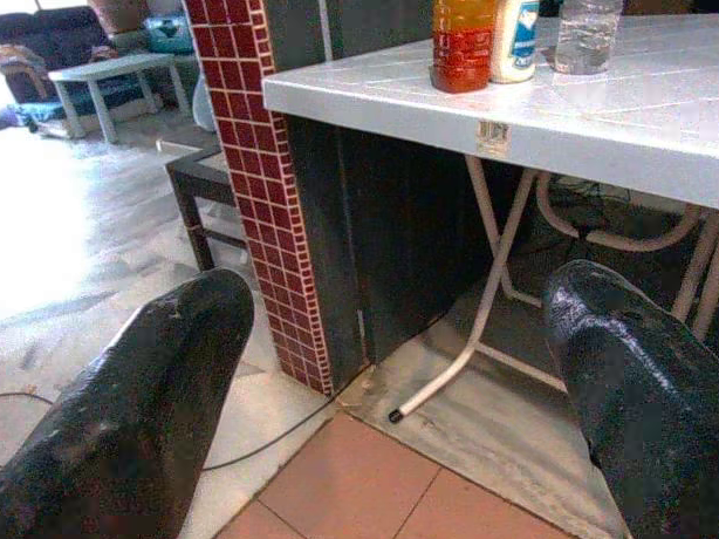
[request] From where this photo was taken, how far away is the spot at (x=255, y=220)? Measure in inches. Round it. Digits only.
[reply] 35
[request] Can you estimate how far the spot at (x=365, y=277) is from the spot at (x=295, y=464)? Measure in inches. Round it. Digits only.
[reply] 16
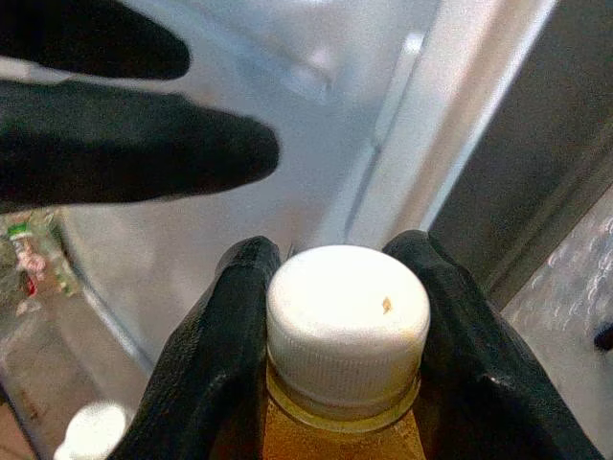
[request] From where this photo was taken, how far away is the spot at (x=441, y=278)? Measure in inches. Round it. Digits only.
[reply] 3
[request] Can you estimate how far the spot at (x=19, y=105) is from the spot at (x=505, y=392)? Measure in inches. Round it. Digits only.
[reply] 4
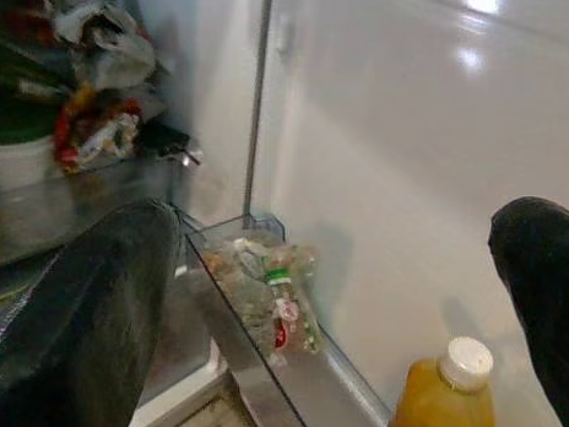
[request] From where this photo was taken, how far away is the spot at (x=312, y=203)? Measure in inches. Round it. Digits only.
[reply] 20
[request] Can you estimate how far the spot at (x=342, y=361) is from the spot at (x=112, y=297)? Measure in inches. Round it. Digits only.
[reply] 19
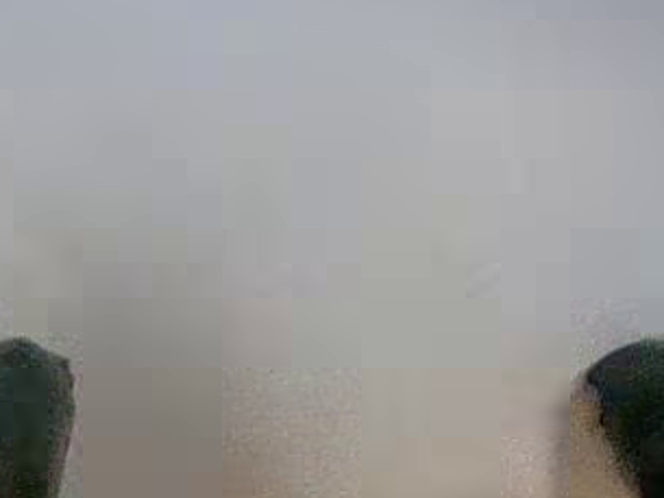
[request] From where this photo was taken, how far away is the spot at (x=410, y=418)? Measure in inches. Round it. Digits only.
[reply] 5
